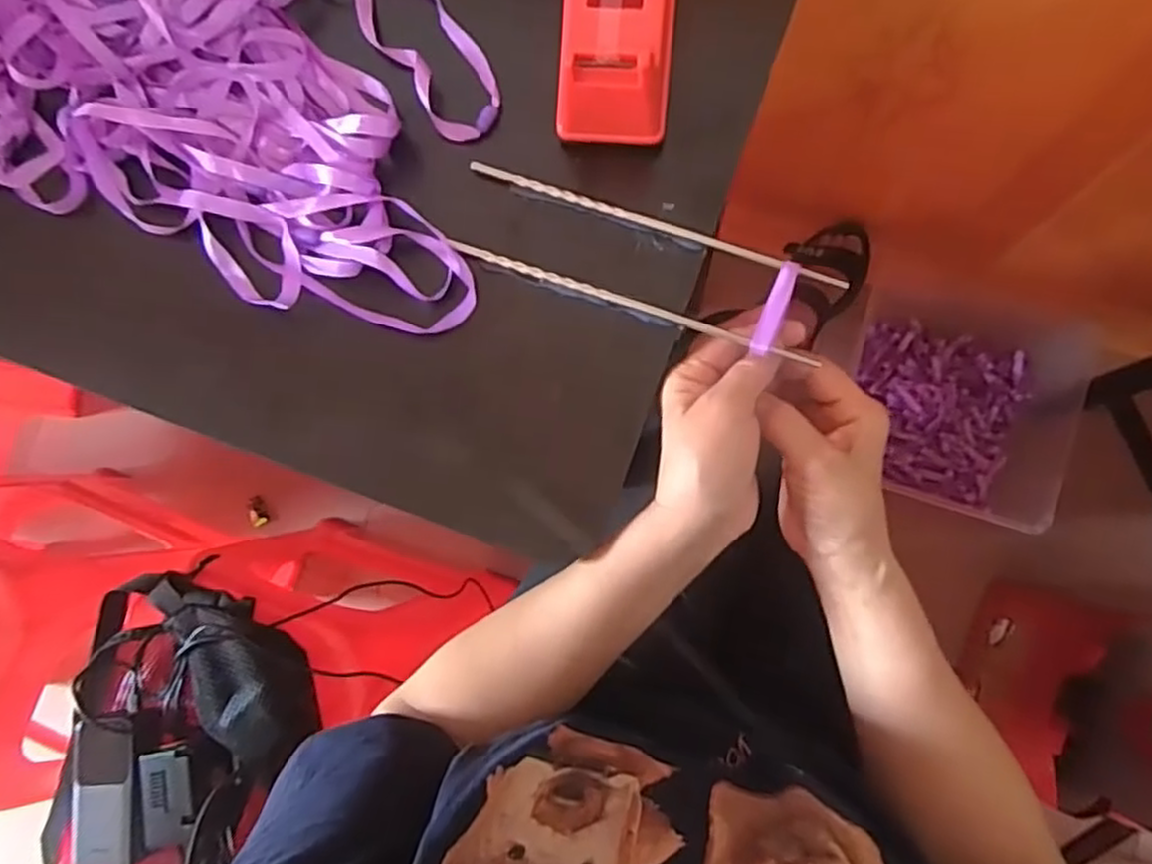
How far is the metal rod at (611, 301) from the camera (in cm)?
41.5
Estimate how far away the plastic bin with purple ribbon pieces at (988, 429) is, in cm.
103.3
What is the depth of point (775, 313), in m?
0.398
